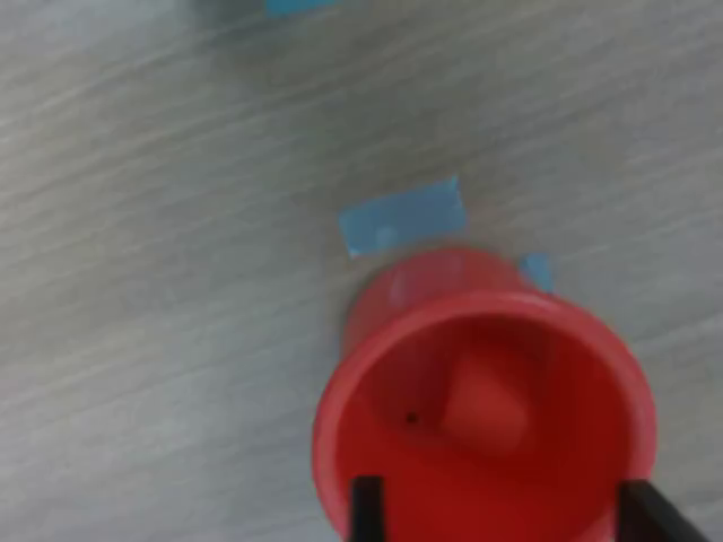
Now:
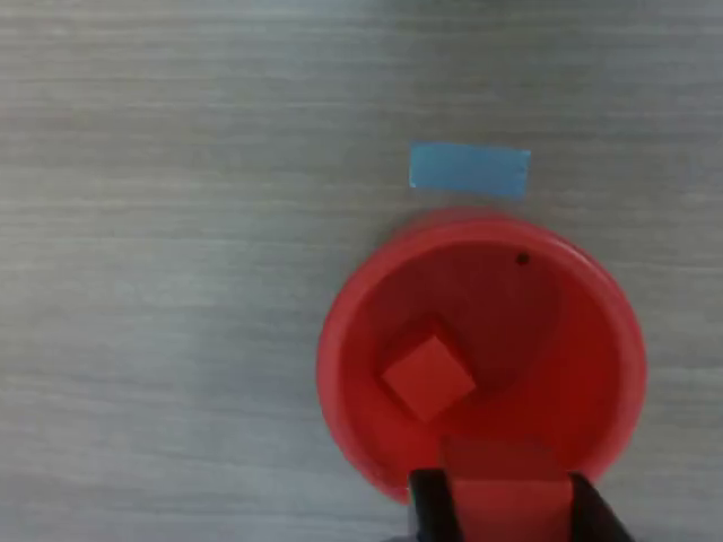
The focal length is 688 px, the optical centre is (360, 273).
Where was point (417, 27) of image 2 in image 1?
[298, 101]
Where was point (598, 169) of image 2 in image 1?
[529, 170]
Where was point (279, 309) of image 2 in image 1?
[272, 417]
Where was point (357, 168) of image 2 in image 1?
[294, 256]
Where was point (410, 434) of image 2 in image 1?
[445, 505]
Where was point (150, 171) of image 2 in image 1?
[90, 334]
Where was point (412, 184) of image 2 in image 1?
[354, 251]
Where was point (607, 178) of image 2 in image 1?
[541, 176]
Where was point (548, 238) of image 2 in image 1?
[504, 294]
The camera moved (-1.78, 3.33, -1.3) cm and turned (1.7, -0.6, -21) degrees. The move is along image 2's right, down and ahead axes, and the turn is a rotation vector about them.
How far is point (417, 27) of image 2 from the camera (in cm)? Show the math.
Same point in image 1: (298, 101)
Lens distortion: small
Without the rotation = (298, 101) rotated by (-1.7, 0.6, 21) degrees = (367, 113)
Parallax in y = 113 − 27 = 86 px
Pixels from centre = 113 − 273 = -160 px
Depth = (focal length × move down − pixels from centre × move ahead) / parallax = (688 × 3.33 − (-160) × (-1.3)) / 86 = (2291.04 − 208) / 86 = 2083.04 / 86 = 24.2 cm
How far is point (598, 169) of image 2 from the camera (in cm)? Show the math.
Same point in image 1: (529, 170)
Lens distortion: small
Without the rotation = (529, 170) rotated by (-1.7, 0.6, 21) degrees = (558, 259)
Parallax in y = 259 − 169 = 90 px
Pixels from centre = 259 − 273 = -14 px
Depth = (focal length × move down − pixels from centre × move ahead) / parallax = (688 × 3.33 − (-14) × (-1.3)) / 90 = (2291.04 − 18.2) / 90 = 2272.84 / 90 = 25.3 cm
